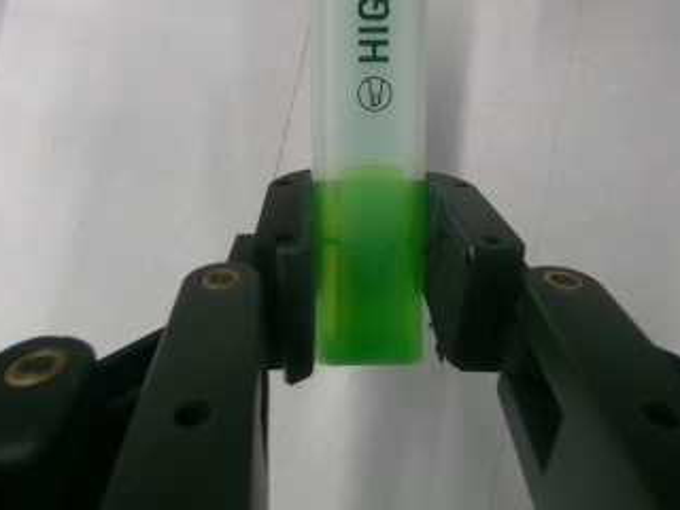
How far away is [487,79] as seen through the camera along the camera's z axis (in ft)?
0.528

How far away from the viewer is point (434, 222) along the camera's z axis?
9.1 cm

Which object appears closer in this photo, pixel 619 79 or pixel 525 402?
pixel 525 402

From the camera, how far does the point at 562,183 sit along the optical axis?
0.154m

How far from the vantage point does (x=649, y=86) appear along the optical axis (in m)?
0.155

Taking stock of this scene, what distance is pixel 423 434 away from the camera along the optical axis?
0.150 meters

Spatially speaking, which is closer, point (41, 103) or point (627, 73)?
point (627, 73)

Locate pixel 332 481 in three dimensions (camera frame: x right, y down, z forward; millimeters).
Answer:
(-2, 74, 151)

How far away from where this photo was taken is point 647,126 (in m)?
0.153

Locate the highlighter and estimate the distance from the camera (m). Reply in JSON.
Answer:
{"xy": [370, 96], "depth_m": 0.088}

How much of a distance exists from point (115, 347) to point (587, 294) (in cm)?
15.3

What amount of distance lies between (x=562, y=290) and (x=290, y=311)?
4.5 centimetres

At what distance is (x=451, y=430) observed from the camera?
0.149 meters

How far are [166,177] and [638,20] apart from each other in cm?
17.4

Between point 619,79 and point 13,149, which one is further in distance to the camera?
point 13,149

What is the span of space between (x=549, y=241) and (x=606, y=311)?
0.290ft

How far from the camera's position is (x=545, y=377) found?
72 mm

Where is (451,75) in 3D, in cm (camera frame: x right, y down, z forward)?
(3.9, -6.3, 16.3)
